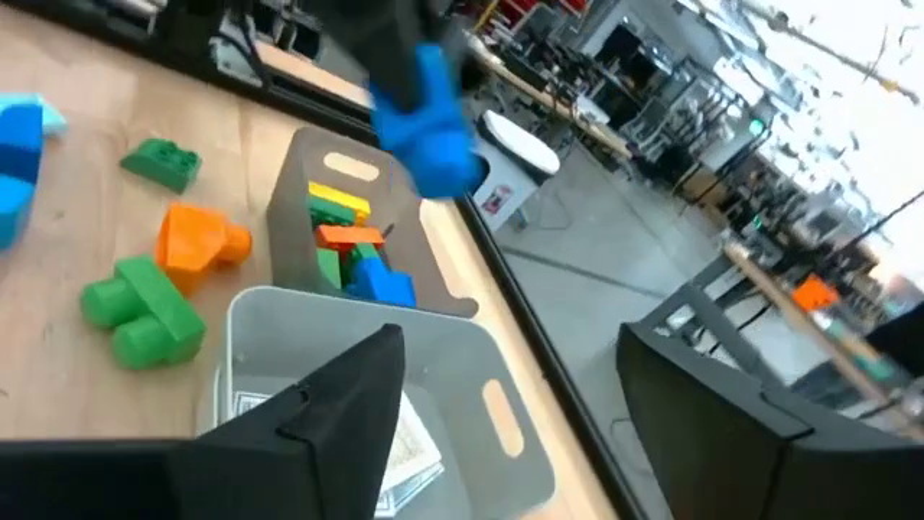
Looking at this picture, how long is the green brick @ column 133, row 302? About 6.1 cm, I think.
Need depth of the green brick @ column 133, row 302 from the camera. Its depth is about 26.6 cm.
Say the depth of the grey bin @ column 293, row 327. Approximately 28.5 cm.
